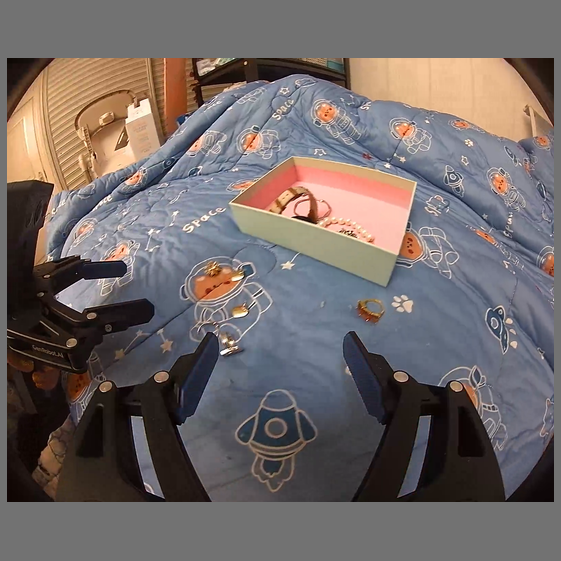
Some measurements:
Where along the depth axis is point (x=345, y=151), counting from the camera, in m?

0.407 m.

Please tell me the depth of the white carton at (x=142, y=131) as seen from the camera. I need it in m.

0.513 m.

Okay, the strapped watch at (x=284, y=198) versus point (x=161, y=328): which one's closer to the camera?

Point (x=161, y=328).

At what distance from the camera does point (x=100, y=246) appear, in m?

0.281 m.

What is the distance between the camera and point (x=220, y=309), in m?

0.184 m.

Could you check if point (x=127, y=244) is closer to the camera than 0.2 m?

No.

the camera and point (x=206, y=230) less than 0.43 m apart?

Yes.

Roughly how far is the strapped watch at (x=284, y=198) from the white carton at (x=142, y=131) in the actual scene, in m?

0.757 m.

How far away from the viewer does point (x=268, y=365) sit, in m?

0.143 m.

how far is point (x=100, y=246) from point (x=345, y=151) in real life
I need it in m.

0.553 m.

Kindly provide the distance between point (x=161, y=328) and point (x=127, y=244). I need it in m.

0.199 m.

